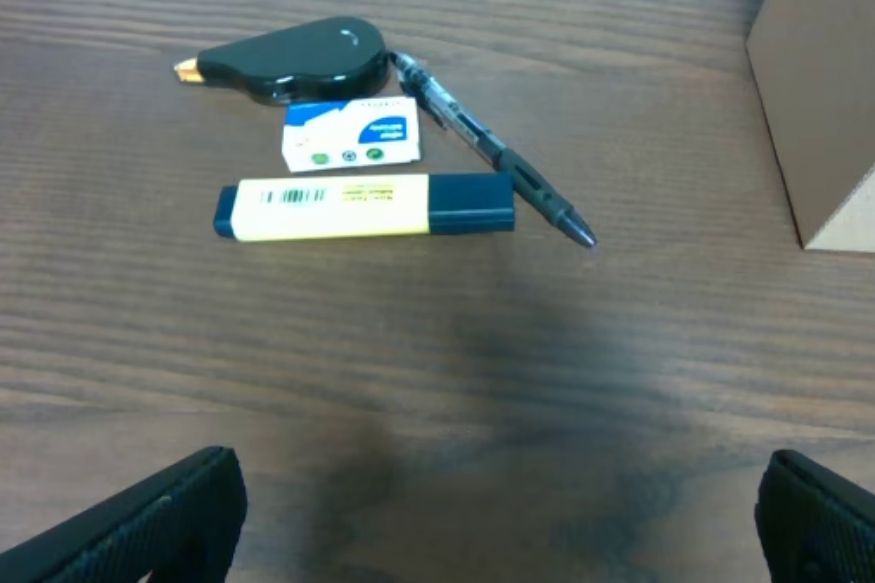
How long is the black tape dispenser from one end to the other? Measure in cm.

10.1 cm

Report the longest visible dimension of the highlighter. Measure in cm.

11.4 cm

